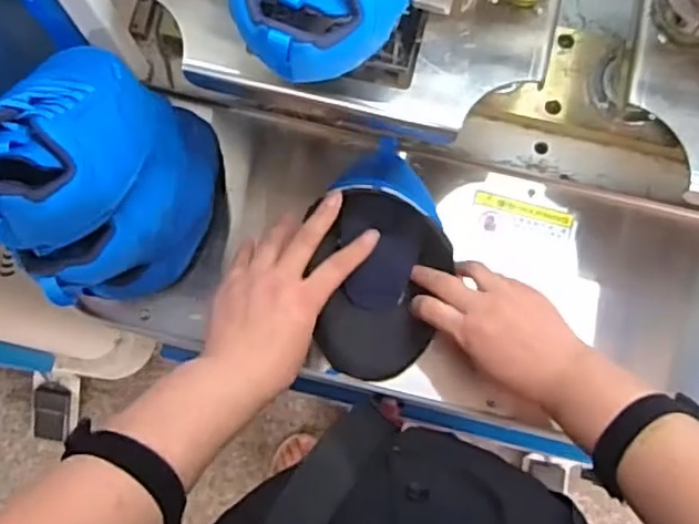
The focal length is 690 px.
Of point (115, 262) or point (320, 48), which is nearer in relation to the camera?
point (320, 48)

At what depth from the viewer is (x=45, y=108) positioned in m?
0.439

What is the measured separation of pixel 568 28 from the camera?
66.2cm

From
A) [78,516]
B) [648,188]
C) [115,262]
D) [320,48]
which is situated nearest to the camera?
[78,516]

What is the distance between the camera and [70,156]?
423 mm

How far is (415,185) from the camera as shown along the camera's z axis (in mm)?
589

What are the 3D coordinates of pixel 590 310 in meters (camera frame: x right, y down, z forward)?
(0.296, 0.060, 0.841)

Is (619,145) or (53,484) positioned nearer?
(53,484)

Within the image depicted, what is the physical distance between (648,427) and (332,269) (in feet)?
0.823

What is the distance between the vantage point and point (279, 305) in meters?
0.519

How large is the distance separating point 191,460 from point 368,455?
11.4 cm

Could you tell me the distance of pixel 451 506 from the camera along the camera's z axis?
0.356 metres

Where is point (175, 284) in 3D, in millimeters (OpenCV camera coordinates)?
(-155, 20, 627)

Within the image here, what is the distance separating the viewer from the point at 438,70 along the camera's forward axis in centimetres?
51.4

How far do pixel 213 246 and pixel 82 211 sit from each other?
21.7cm

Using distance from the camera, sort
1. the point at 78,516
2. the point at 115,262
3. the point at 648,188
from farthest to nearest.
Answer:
the point at 648,188
the point at 115,262
the point at 78,516

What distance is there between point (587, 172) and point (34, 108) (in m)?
0.468

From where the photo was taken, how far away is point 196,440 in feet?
1.455

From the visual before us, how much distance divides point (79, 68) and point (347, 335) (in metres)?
0.301

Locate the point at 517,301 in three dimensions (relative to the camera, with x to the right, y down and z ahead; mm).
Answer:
(132, 31, 537)

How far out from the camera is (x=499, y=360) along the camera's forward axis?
52.7cm

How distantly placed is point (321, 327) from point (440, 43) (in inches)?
10.10
